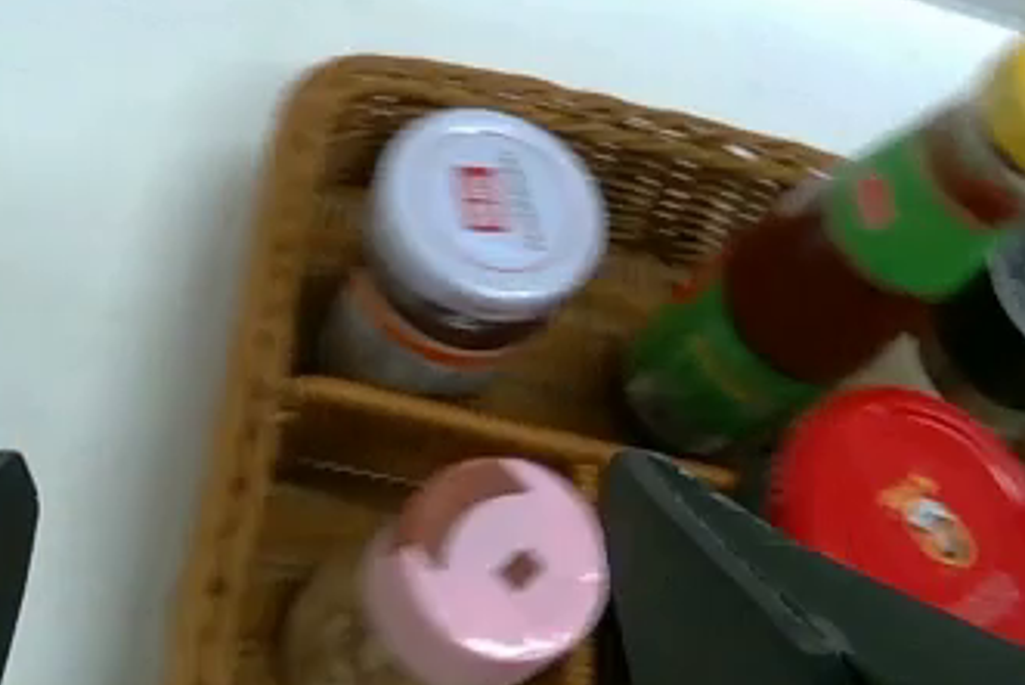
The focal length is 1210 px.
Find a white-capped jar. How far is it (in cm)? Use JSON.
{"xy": [487, 221], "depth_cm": 32.0}
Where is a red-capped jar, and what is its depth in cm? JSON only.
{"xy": [887, 481], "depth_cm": 26.4}
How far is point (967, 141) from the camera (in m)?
0.266
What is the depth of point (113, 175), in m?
0.422
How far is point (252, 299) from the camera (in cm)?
34.2
